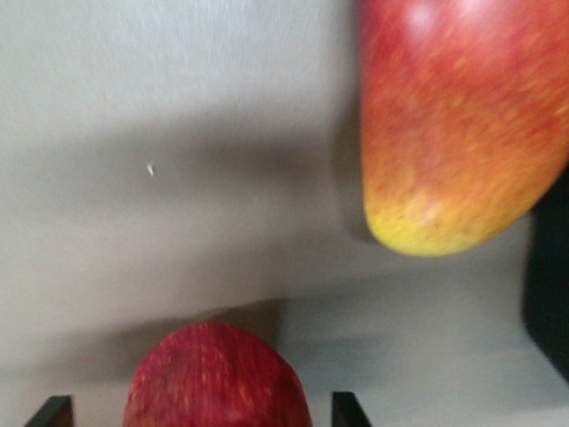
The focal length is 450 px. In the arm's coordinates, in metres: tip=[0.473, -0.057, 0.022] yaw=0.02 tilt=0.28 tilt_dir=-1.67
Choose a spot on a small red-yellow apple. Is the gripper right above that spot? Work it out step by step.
Small red-yellow apple: pixel (216, 416)
Spot straight below the gripper: (205, 404)
Offset right in the image: about 0.006 m
Offset up in the image: about 0.018 m, after correcting for the viewing angle (in raw pixels, the point is below the landing spot)
Image right, in the arm's axes = (cos(yaw), sin(yaw)) = (cos(0.02), sin(0.02)) = (1.000, 0.020)
Image up, in the arm's axes = (-sin(yaw), cos(yaw)) = (-0.020, 1.000)
Move = offset right * image right + offset up * image up = 0.006 * (1.000, 0.020) + 0.018 * (-0.020, 1.000) = (0.006, 0.018) m
New position = tip + move = (0.473, -0.057) + (0.006, 0.018) = (0.479, -0.039) m
Length of the move = sqrt(0.006^2 + 0.018^2) = 0.019 m
Lined up (within 0.02 m)? 0.019 < 0.02, so yes
